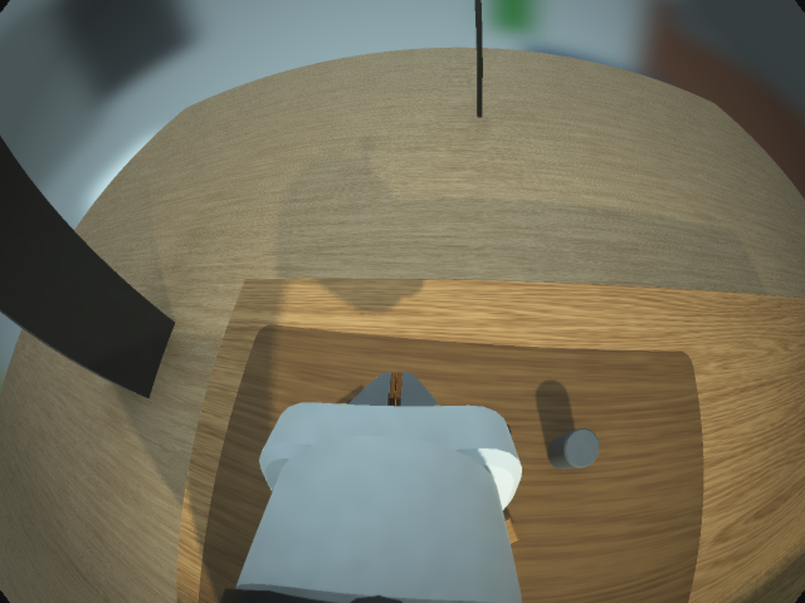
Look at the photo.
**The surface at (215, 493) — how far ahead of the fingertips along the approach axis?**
about 0.5 centimeters

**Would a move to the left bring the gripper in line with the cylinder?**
no

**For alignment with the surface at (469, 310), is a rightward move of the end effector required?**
yes

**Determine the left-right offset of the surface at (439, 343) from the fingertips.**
3.4 centimeters to the right

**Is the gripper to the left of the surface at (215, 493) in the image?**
no

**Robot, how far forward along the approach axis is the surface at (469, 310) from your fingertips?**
about 14.5 centimeters

